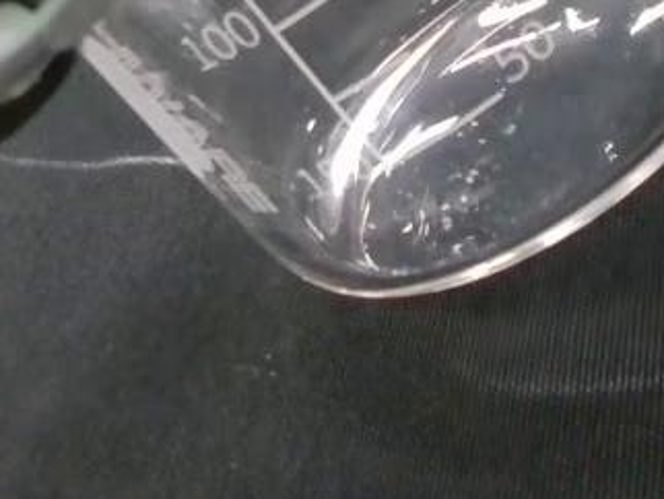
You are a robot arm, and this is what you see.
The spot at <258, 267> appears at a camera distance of 16.8cm.
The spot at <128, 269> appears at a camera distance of 18.1cm.
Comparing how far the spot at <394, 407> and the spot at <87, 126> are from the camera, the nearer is the spot at <394, 407>.
